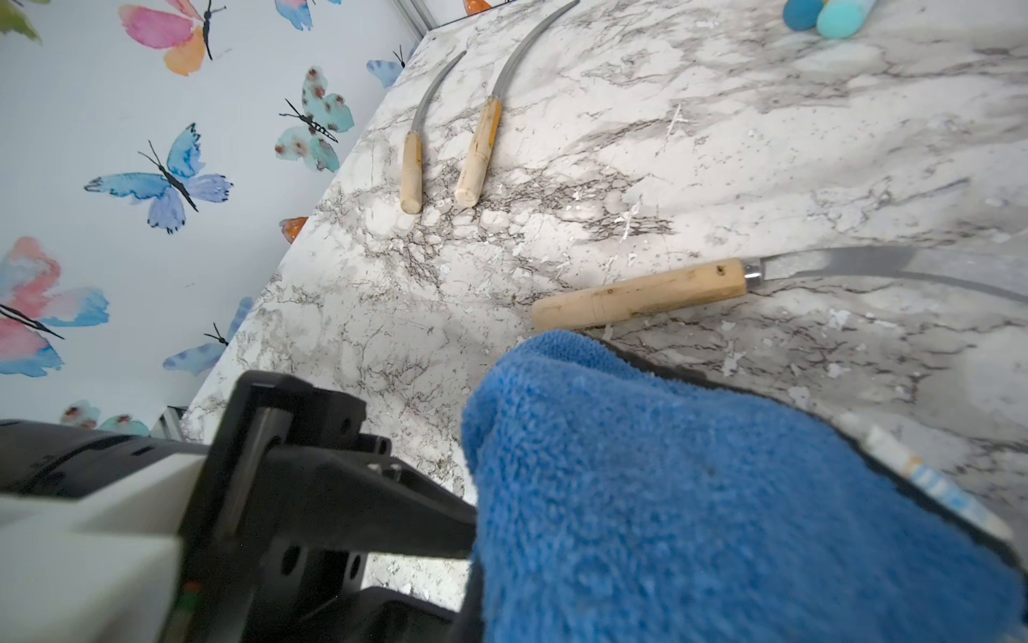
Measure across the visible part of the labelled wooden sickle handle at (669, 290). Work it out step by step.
Actual size ≈ 12.4 cm
Edge pixels: (531, 320), (745, 275)
Size in pixels = √((745 − 531)² + (320 − 275)²) = 219 px
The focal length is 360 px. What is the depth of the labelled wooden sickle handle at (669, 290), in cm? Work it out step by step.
Depth = focal length × actual size ÷ size in pixels = 360 × 12.4 ÷ 219 = 20.4 cm
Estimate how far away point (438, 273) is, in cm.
34.8
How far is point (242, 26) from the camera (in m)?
0.49
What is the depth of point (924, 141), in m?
0.19
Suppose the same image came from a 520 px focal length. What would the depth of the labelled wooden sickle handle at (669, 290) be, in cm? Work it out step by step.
Depth = focal length × actual size ÷ size in pixels = 520 × 12.4 ÷ 219 = 29.4 cm
